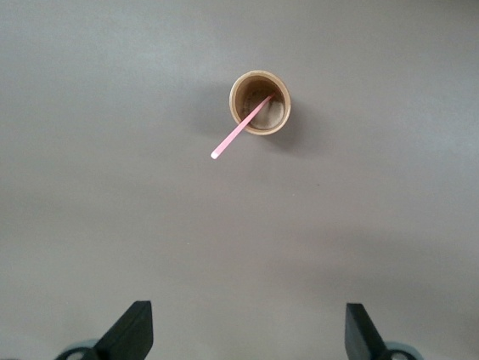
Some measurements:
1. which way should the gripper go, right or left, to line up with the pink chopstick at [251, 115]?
left
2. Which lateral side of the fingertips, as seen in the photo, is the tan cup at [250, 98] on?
left
